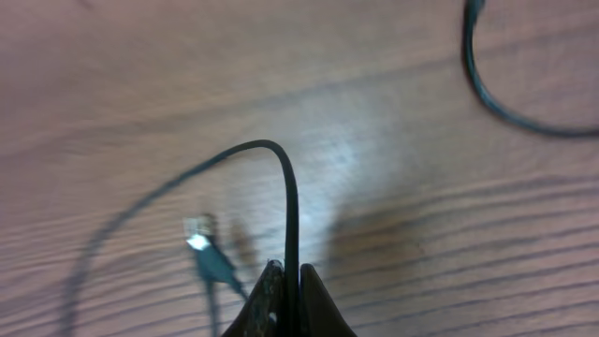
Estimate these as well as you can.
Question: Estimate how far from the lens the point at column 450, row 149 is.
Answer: It's 7.3 inches away.

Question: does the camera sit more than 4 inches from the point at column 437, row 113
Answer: yes

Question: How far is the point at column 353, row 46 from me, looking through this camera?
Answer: That's 8.0 inches.

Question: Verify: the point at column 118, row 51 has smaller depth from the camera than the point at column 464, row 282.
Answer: no

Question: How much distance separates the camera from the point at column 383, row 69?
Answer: Estimated at 7.8 inches.

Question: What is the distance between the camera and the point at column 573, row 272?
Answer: Roughly 6.6 inches.

